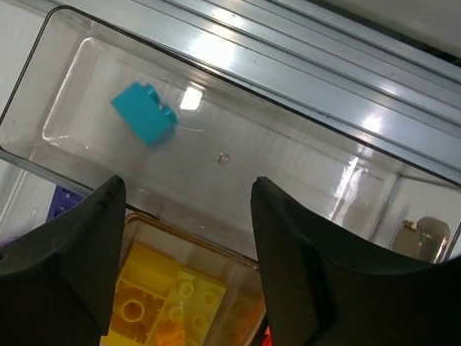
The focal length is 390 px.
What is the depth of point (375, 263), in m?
0.067
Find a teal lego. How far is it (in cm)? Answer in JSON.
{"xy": [152, 120], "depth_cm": 21.7}
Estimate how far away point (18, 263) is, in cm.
7.0
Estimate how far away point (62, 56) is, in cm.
24.5
